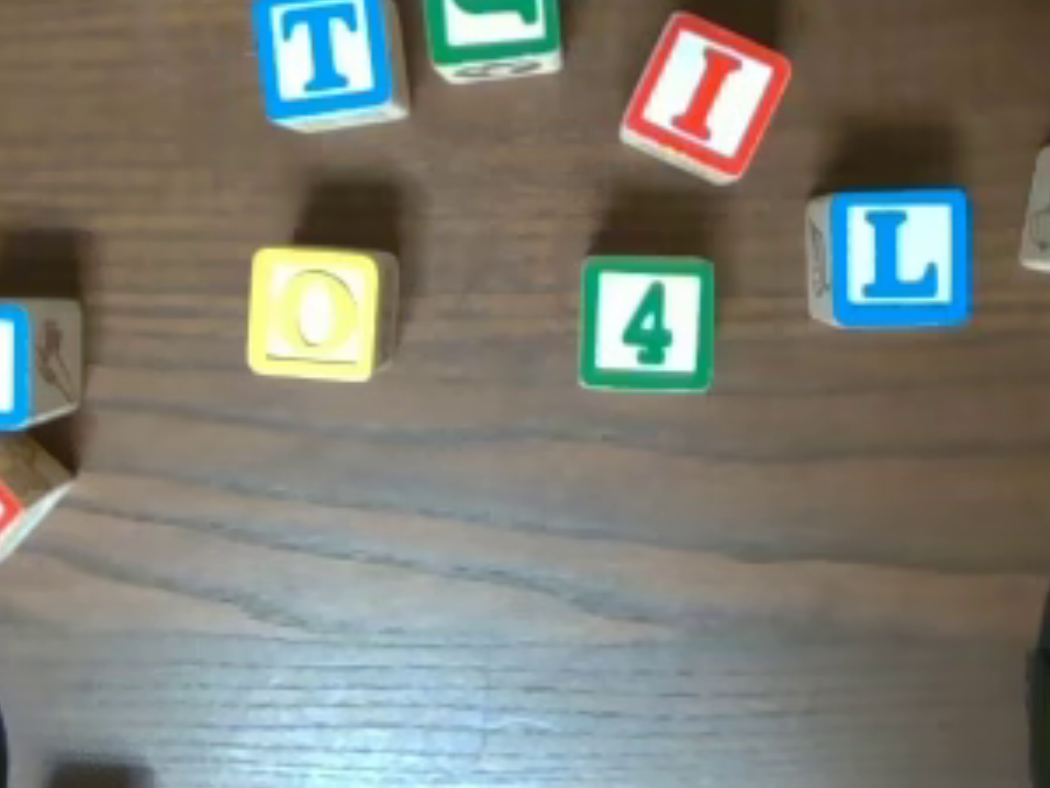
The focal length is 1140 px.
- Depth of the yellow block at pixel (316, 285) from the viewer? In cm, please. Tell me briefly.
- About 26.9 cm from the camera.
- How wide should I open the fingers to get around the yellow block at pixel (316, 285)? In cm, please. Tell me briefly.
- Looks like 3.2 cm.
